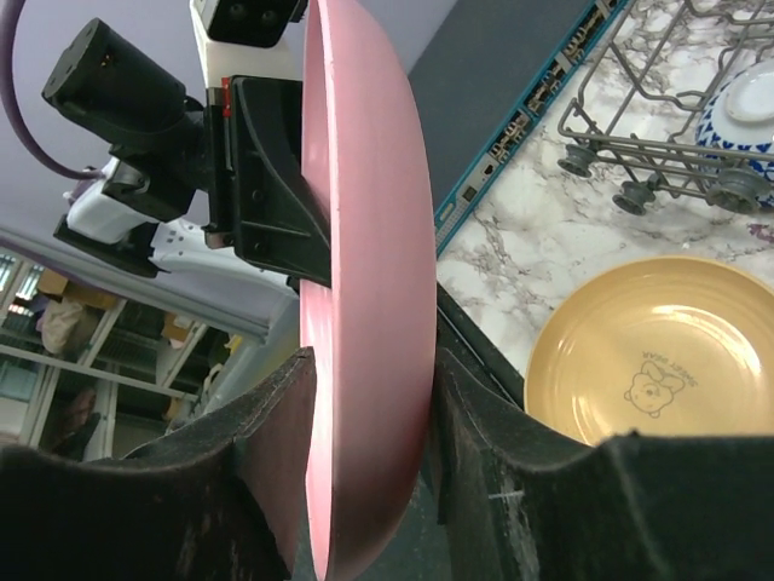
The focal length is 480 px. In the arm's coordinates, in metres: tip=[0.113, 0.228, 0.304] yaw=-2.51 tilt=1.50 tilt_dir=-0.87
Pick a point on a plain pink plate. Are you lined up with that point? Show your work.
Plain pink plate: at (369, 327)
Where the gripper would land if lowered straight down: (694, 488)
Error right in the image ≈ 0.037 m, ignoring height (the point only appears left of the landing spot because of the viewpoint)
Error up in the image ≈ -0.020 m, ignoring height (the point only appears above the landing spot because of the viewpoint)
Image right, in the arm's axes = (cos(yaw), sin(yaw)) = (cos(-2.51), sin(-2.51)) = (-0.807, -0.590)
Image up, in the arm's axes = (-sin(yaw), cos(yaw)) = (0.590, -0.807)
Move = error right × image right + error up × image up = 0.037 × (-0.807, -0.590) + (-0.020) × (0.590, -0.807) = (-0.042, -0.006) m
New position = tip + move = (0.113, 0.228) + (-0.042, -0.006) = (0.071, 0.222) m
Length of the move = √((-0.042)² + (-0.006)²) = 0.042 m
Lined up (within 0.02 m)? 0.042 ≥ 0.02, so no
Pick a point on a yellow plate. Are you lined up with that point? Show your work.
Yellow plate: at (659, 347)
Where the gripper would land if lowered straight down: (694, 488)
Error right in the image ≈ 0.009 m, ignoring height (the point only appears left of the landing spot because of the viewpoint)
Error up in the image ≈ 0.101 m
Image right, in the arm's axes = (cos(yaw), sin(yaw)) = (cos(-2.51), sin(-2.51)) = (-0.807, -0.590)
Image up, in the arm's axes = (-sin(yaw), cos(yaw)) = (0.590, -0.807)
Move = error right × image right + error up × image up = 0.009 × (-0.807, -0.590) + 0.101 × (0.590, -0.807) = (0.052, -0.087) m
New position = tip + move = (0.113, 0.228) + (0.052, -0.087) = (0.165, 0.141) m
Length of the move = √(0.052² + (-0.087)²) = 0.101 m
Lined up (within 0.02 m)? 0.101 ≥ 0.02, so no
